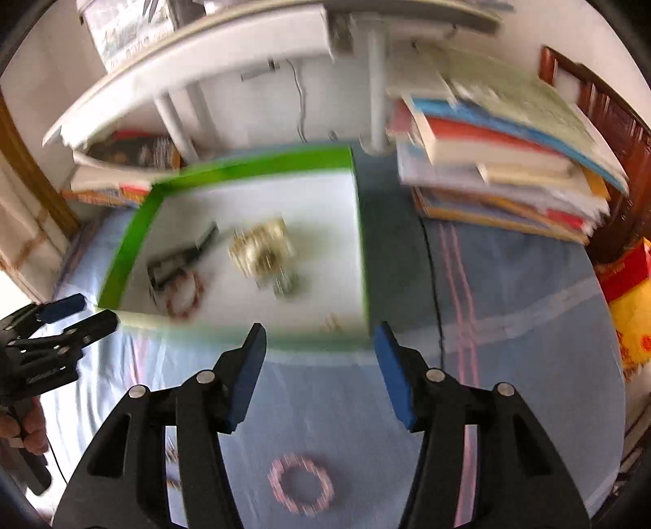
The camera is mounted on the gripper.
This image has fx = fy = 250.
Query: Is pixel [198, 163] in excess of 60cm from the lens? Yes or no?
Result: no
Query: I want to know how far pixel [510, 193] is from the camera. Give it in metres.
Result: It's roughly 0.193m from the lens.
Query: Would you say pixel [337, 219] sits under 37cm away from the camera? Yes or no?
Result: yes
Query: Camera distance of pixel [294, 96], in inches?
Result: I'd say 14.2in.
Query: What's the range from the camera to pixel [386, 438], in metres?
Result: Pixel [386, 438] sits about 0.165m away.
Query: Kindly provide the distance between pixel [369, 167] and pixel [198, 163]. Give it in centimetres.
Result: Roughly 31.4cm.
